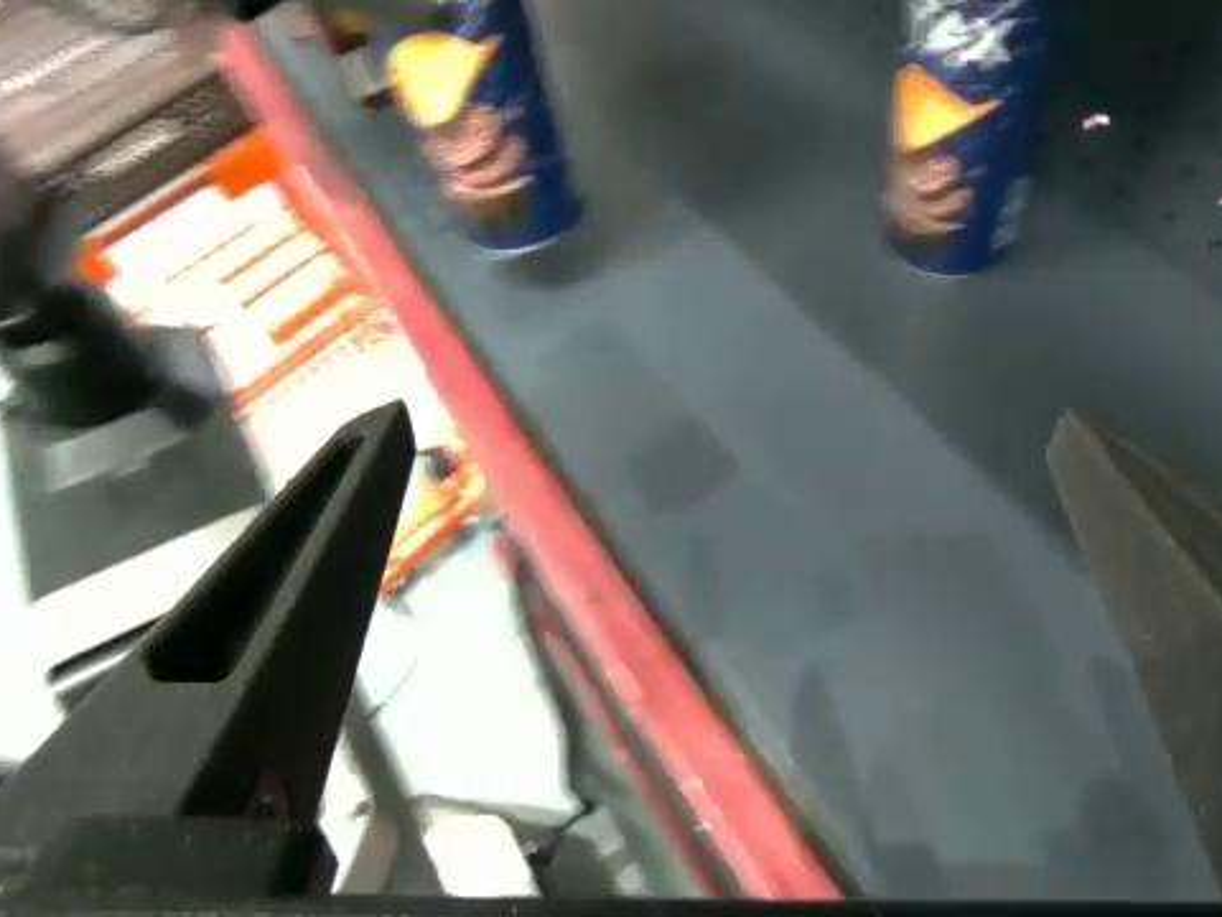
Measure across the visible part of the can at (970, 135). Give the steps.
Physical span ≈ 5.5 cm
Opposite edges: (893, 130), (1033, 140)
Span in pixels = √((1033 - 893)² + (140 - 130)²) = 140 px
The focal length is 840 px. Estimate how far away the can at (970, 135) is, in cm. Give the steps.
Distance from the camera = focal length × physical span / span in pixels = 840 × 5.5 / 140 = 33.0 cm
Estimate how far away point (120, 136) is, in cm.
66.6
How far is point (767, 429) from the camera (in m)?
0.364
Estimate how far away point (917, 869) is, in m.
0.265
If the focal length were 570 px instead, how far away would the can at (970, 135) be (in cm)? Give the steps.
Distance from the camera = focal length × physical span / span in pixels = 570 × 5.5 / 140 = 22.4 cm
